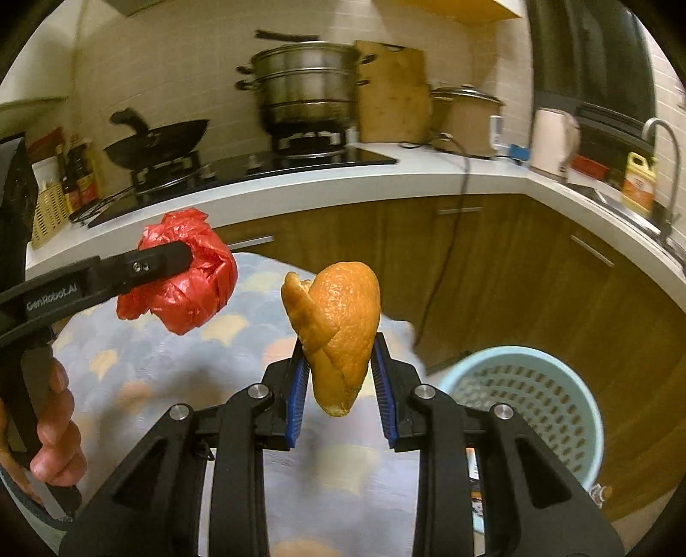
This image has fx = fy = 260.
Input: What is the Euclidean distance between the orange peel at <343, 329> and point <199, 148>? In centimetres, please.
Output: about 97.9cm
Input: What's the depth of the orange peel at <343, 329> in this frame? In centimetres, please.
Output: about 9.9cm
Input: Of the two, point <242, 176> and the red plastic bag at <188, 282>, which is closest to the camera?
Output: the red plastic bag at <188, 282>
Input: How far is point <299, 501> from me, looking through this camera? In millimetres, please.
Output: about 147mm
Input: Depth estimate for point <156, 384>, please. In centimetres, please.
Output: about 22.2cm
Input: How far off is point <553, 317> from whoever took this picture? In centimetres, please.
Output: about 56.8cm
